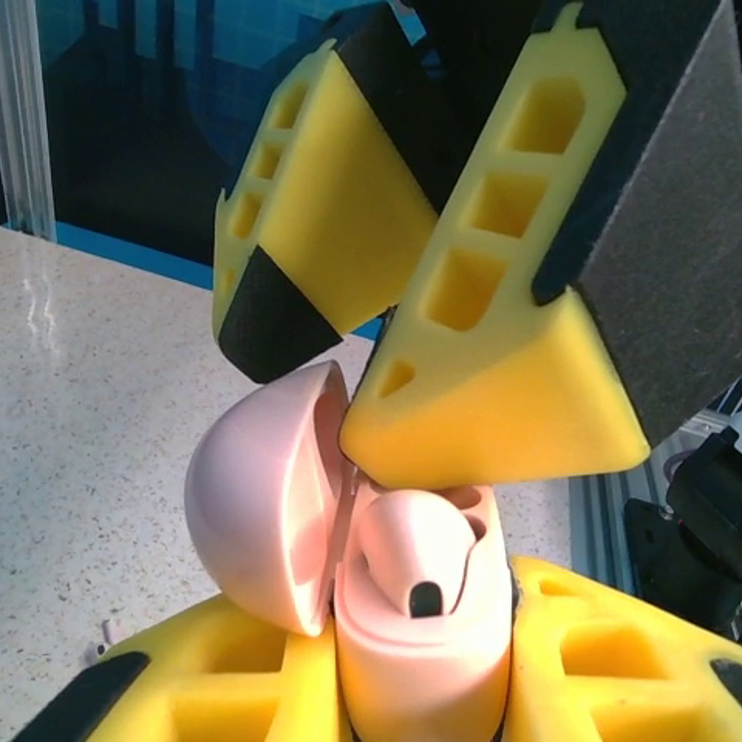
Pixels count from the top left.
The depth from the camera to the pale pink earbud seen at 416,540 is 65 millimeters.
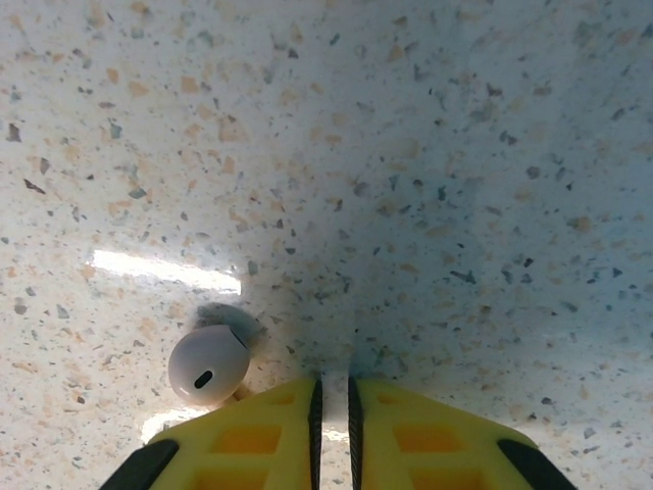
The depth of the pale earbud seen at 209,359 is 82 millimeters.
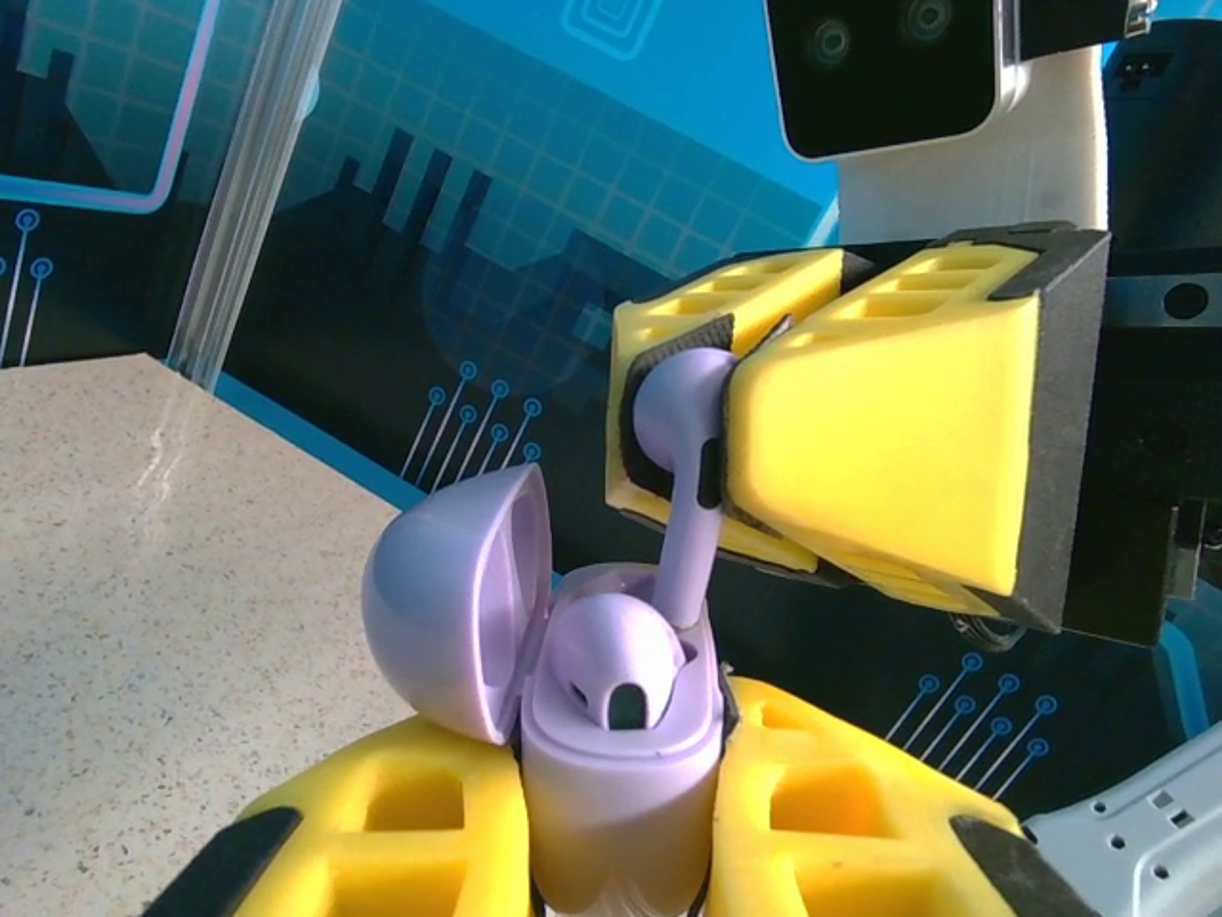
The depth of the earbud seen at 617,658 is 69 millimeters.
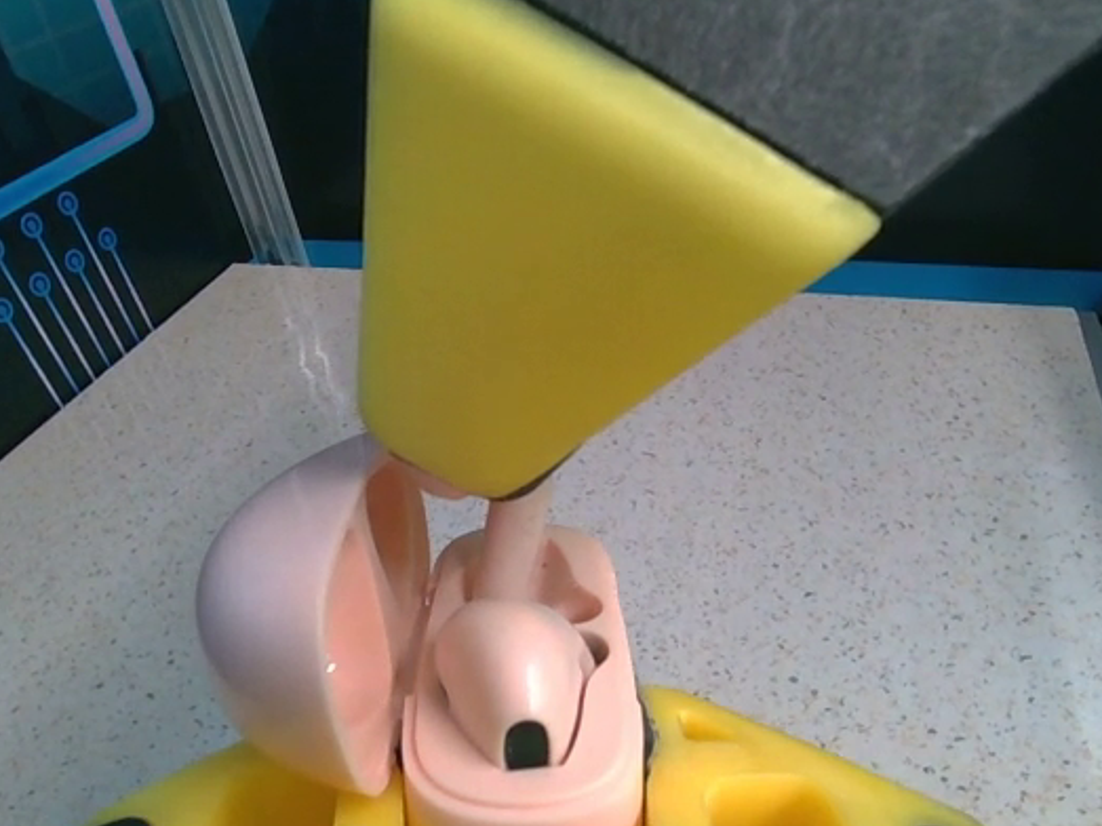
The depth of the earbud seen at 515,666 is 67 millimeters.
